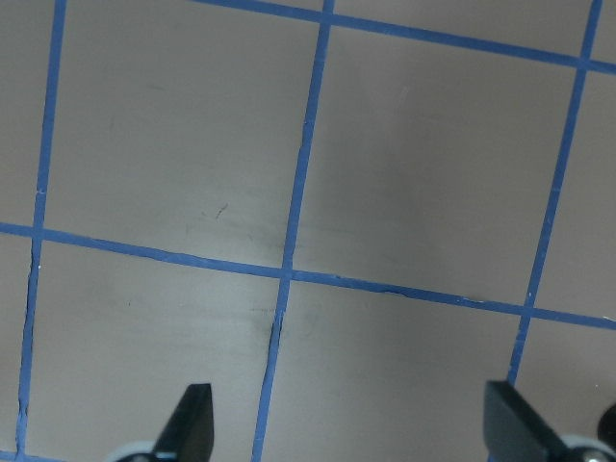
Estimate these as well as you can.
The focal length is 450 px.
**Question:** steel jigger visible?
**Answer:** no

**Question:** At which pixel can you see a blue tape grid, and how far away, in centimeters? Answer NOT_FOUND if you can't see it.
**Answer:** x=290, y=274, 43.4 cm

